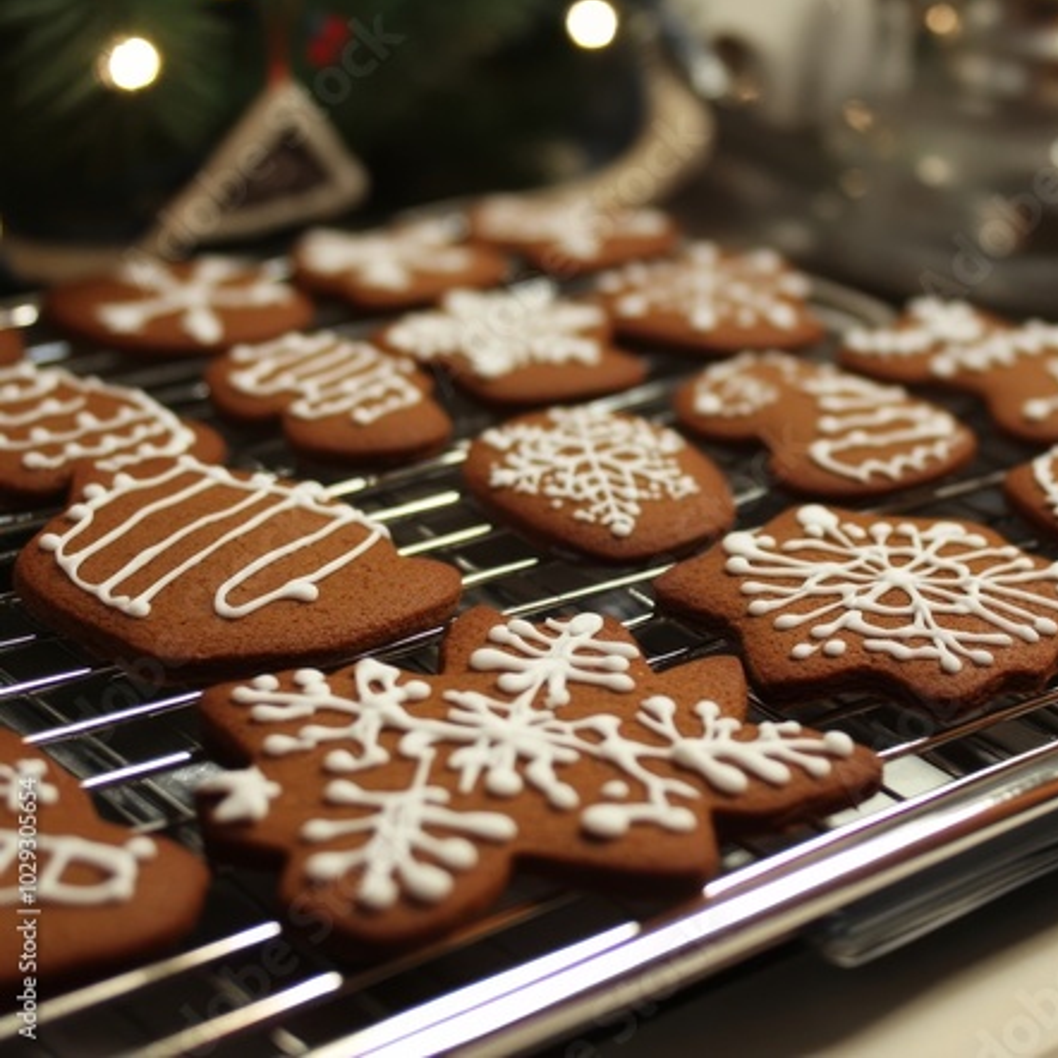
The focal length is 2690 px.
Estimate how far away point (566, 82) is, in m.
0.70
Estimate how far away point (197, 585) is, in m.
0.46
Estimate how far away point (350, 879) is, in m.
0.39
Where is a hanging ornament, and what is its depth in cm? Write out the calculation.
Pixel: (264, 175)
Opposite edges: (144, 247), (336, 132)
Size in pixels = √((336 - 144)² + (247 - 132)²) = 224 px
True size ≈ 5.2 cm
Depth = focal length × true size / size in pixels = 2690 × 5.2 / 224 = 62.4 cm
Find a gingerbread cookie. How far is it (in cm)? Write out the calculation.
Pixel: (501, 776)
Opposite edges: (204, 800), (870, 752)
Size in pixels = √((870 - 204)² + (800 - 752)²) = 668 px
True size ≈ 10.2 cm
Depth = focal length × true size / size in pixels = 2690 × 10.2 / 668 = 41.1 cm
